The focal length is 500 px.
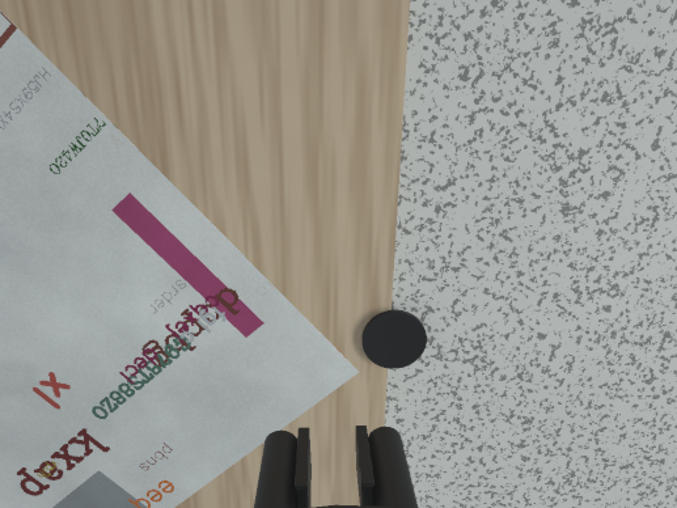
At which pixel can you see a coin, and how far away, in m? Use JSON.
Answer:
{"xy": [394, 339], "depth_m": 0.174}

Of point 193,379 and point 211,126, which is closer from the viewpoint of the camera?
point 211,126

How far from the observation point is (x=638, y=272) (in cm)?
17.1

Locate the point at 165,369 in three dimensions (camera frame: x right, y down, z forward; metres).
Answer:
(-0.063, 0.042, 0.178)

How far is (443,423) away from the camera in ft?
0.625

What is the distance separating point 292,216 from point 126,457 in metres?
0.118

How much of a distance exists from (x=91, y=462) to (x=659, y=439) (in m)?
0.221

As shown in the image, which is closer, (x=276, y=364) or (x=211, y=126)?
(x=211, y=126)

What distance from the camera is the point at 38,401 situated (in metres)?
0.182

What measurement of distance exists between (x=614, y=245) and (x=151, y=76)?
0.156 meters

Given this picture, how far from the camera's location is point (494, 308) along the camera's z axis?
6.86 inches

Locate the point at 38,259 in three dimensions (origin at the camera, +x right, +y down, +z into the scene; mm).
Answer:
(-100, 2, 163)

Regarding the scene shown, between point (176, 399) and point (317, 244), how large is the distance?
0.265 ft

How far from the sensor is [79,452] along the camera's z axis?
0.190 m

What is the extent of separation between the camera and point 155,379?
18.0 cm

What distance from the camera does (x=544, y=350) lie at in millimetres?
180

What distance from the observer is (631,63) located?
148mm
